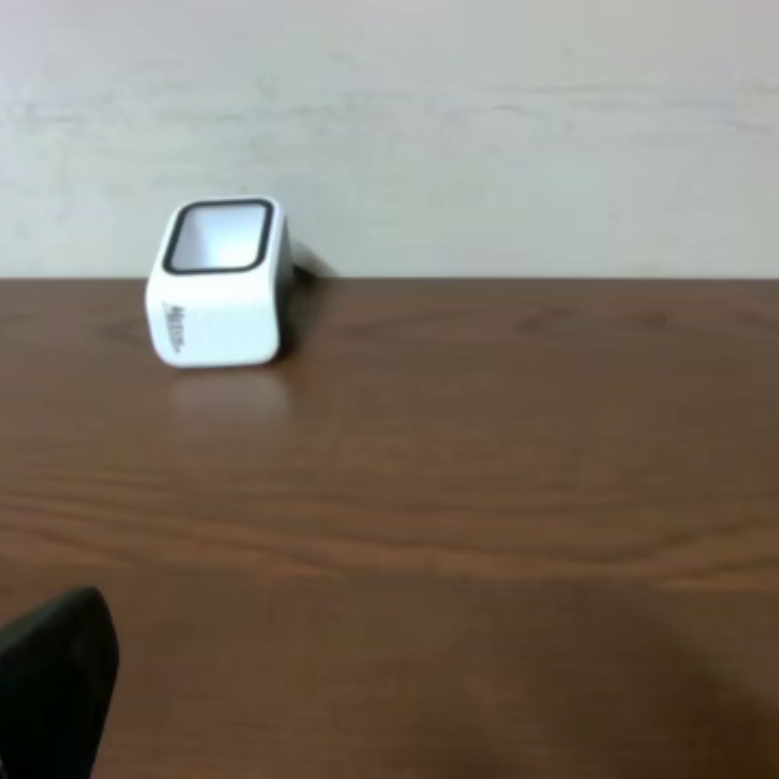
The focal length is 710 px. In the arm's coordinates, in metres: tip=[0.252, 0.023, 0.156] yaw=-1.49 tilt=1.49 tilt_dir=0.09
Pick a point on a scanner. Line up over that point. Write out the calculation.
Scanner: pixel (217, 282)
Spot straight below the gripper: below the picture
Offset right in the picture ≈ -0.162 m
Offset up in the picture ≈ 0.371 m
Picture right, in the arm's axes = (cos(yaw), sin(yaw)) = (cos(-1.49), sin(-1.49)) = (0.081, -0.997)
Picture up, in the arm's axes = (-sin(yaw), cos(yaw)) = (0.997, 0.081)
Move = offset right × picture right + offset up × picture up = -0.162 × (0.081, -0.997) + 0.371 × (0.997, 0.081) = (0.357, 0.192) m
Goal = tip + move = (0.252, 0.023) + (0.357, 0.192) = (0.609, 0.215) m
Distance to move = √(0.357² + 0.192²) = 0.405 m
Lined up to begin with (within 0.02 m)? 0.405 ≥ 0.02, so no
